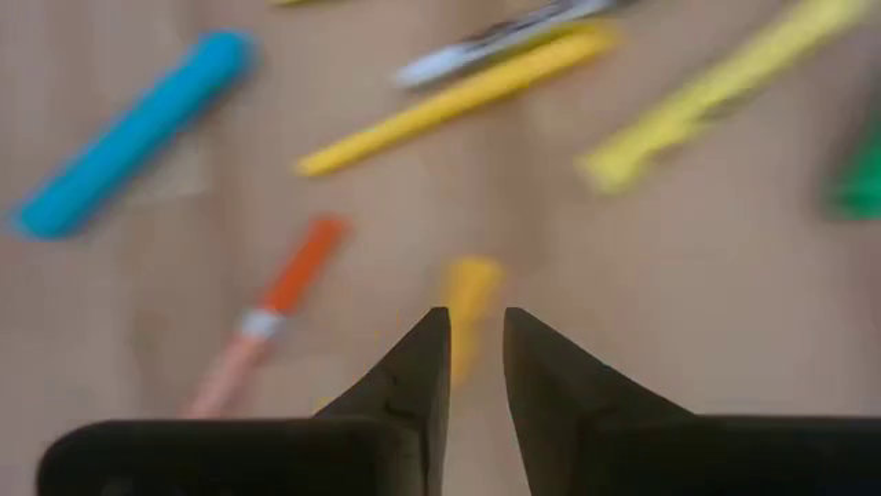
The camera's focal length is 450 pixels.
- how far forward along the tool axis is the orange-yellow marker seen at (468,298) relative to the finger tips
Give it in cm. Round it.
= 6
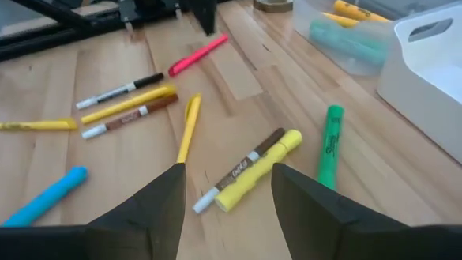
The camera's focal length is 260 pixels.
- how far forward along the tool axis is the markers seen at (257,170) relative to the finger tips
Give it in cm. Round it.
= 13
